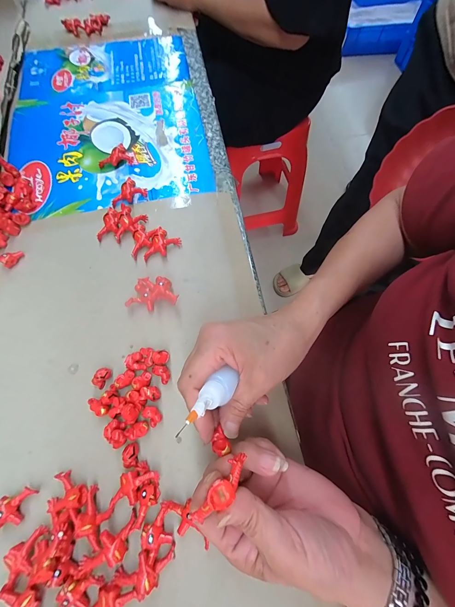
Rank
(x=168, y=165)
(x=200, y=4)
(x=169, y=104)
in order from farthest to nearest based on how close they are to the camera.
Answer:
1. (x=200, y=4)
2. (x=169, y=104)
3. (x=168, y=165)

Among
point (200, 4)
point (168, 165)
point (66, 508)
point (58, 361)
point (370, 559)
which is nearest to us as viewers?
point (370, 559)

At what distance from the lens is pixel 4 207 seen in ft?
1.152

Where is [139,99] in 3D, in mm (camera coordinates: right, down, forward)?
(-146, -340, 437)

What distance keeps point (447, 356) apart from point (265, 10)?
2.197ft

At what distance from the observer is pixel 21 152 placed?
0.396m

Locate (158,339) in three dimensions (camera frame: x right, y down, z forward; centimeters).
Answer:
(-7.7, 4.0, 29.3)

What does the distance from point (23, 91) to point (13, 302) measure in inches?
15.41

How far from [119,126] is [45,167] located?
0.130m

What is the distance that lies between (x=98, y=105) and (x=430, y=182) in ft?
1.607

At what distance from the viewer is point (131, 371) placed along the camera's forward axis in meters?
0.270

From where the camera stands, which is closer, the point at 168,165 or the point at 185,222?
the point at 185,222

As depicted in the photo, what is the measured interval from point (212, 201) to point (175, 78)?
27.0 centimetres

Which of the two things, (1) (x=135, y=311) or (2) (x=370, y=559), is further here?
(1) (x=135, y=311)

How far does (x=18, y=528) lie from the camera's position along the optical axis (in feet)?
0.760

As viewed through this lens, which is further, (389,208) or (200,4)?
(200,4)

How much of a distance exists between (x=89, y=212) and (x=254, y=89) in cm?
65.5

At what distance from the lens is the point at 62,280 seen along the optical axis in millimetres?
319

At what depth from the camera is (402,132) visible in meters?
0.539

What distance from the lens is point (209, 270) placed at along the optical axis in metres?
0.330

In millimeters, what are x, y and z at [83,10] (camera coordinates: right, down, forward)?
(-299, -610, 547)

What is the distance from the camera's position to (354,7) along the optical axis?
1.648 metres

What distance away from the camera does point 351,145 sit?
1.385 meters
